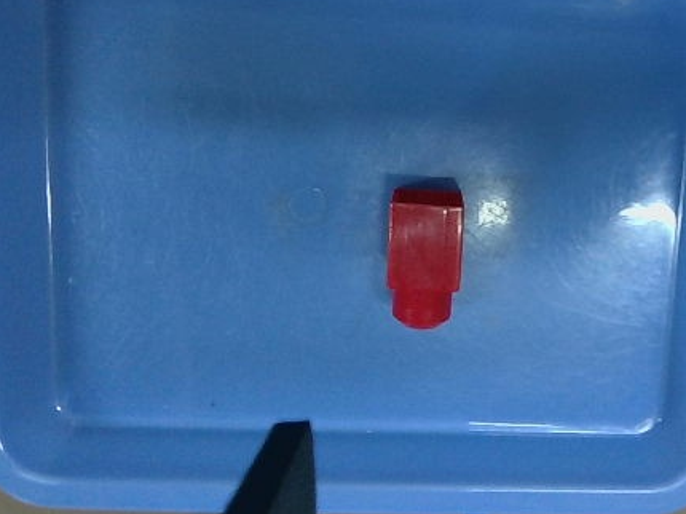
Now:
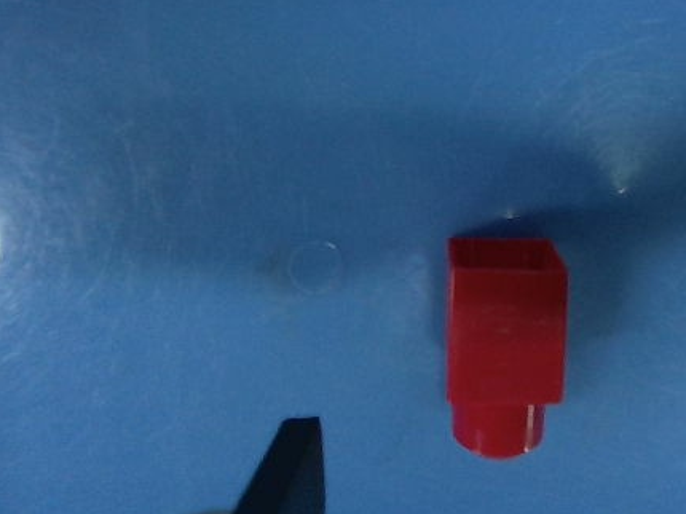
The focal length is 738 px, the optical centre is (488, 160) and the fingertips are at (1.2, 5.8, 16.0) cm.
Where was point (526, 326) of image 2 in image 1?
[438, 239]
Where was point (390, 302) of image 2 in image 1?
[355, 229]
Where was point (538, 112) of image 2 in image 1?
[458, 108]
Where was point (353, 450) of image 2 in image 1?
[329, 327]
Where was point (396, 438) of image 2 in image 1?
[356, 319]
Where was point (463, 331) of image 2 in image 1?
[398, 242]
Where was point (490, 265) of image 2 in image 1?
[418, 202]
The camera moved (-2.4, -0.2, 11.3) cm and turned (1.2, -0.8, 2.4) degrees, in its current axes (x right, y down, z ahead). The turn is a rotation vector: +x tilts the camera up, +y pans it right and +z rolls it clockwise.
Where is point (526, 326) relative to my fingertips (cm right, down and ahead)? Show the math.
In image 1: (438, 239)
Lens distortion: small
Without the rotation = (438, 239) rotated by (-1.2, 0.8, -2.4) degrees = (452, 256)
Parallax in x = 452 - 526 = -74 px
Pixels from centre = 452 - 488 = -36 px
Depth = (focal length * move right - pixels from centre * move ahead) / parallax = (738 * (-2.4) - (-36) * 11.3) / (-74) = (-1771.2 - (-406.8)) / (-74) = -1364.4 / (-74) = 18.4 cm
Right of the camera = (x - centre x) * depth / focal length = (526 - 488) * 18.4 / 738 = 0.9 cm
Down from the camera = (y - centre y) * depth / focal length = (326 - 160) * 18.4 / 738 = 4.1 cm
Offset = (right, down, depth) - fingertips = (0.9, 4.1, 18.4) - (1.2, 5.8, 16.0) = (-0.3, -1.7, 2.4) cm
Is that point where the fingertips would close? no
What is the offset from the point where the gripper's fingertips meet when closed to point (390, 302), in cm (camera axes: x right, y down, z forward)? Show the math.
In image 1: (355, 229)
Lens distortion: small
Without the rotation = (355, 229) rotated by (-1.2, 0.8, -2.4) degrees = (369, 250)
Parallax in y = 250 - 302 = -52 px
Pixels from centre = 250 - 160 = 90 px
Depth = (focal length * move down - pixels from centre * move ahead) / parallax = (738 * (-0.2) - 90 * 11.3) / (-52) = (-147.6 - 1017) / (-52) = -1164.6 / (-52) = 22.4 cm
Right of the camera = (x - centre x) * depth / focal length = (390 - 488) * 22.4 / 738 = -3.0 cm
Down from the camera = (y - centre y) * depth / focal length = (302 - 160) * 22.4 / 738 = 4.3 cm
Offset = (right, down, depth) - fingertips = (-3.0, 4.3, 22.4) - (1.2, 5.8, 16.0) = (-4.2, -1.5, 6.4) cm
Is that point where the fingertips would close? no
